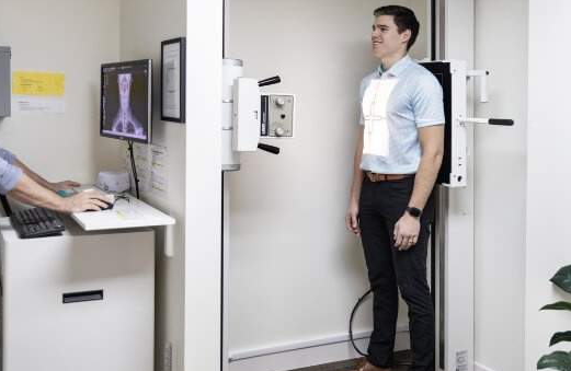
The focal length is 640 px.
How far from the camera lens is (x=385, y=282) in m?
3.21

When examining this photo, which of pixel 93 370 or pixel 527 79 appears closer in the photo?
pixel 93 370

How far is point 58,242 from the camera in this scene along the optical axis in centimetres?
227

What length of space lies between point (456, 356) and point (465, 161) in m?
0.98

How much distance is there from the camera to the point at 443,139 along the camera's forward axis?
9.61 ft

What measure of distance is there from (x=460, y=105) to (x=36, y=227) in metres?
1.91

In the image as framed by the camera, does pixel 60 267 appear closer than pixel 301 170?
Yes

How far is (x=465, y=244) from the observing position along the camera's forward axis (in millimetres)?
3233

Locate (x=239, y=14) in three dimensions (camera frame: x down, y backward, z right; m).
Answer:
(-0.87, -3.22, -0.24)

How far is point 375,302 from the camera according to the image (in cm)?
327

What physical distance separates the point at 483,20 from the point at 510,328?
59.7 inches

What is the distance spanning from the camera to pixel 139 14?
108 inches

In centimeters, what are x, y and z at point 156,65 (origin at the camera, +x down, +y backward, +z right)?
(-49, -257, -53)

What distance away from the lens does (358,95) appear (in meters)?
3.55

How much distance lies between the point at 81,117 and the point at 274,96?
3.31ft

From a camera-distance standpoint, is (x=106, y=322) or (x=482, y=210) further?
(x=482, y=210)

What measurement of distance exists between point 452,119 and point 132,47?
4.93 ft

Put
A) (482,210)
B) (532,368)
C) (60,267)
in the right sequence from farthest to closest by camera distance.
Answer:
(482,210) → (532,368) → (60,267)

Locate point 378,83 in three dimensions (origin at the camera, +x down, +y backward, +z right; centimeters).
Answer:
(-49, -307, 44)

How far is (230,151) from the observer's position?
2.49m

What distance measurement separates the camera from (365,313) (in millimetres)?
3685

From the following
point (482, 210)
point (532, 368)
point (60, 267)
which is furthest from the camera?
point (482, 210)

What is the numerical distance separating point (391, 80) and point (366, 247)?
2.75ft
